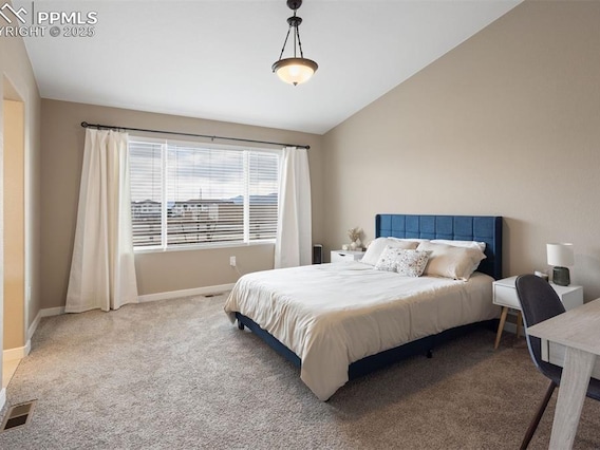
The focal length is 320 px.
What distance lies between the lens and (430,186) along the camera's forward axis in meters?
4.04

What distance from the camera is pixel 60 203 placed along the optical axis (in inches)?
154

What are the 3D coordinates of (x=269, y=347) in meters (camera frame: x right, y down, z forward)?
(-0.28, 1.12, 2.96)

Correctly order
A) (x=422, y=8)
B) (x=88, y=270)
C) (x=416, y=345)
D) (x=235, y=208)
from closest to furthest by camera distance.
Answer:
(x=416, y=345) → (x=422, y=8) → (x=88, y=270) → (x=235, y=208)

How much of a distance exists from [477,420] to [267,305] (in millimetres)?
1622

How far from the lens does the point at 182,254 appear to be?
467cm

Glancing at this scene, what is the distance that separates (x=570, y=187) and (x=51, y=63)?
201 inches

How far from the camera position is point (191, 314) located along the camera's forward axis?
12.8 feet

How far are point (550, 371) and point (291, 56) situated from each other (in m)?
3.52

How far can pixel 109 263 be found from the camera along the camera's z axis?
4043mm

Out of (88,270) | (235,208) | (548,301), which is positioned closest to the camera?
(548,301)

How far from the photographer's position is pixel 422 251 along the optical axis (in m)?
3.42

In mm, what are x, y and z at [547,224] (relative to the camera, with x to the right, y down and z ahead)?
(2340, -5, 3014)

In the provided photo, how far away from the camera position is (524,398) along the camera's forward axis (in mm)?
2128

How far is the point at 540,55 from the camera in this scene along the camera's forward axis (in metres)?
3.00

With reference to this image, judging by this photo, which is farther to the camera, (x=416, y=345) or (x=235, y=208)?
(x=235, y=208)

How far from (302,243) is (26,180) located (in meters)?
3.73

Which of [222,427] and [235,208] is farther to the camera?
[235,208]

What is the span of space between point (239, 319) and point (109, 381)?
1.23 metres

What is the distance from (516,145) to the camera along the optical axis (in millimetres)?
3229

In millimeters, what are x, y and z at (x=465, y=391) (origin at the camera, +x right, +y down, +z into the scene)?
(1146, 1154, 2217)

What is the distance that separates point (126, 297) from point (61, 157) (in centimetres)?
188

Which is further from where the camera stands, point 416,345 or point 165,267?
point 165,267
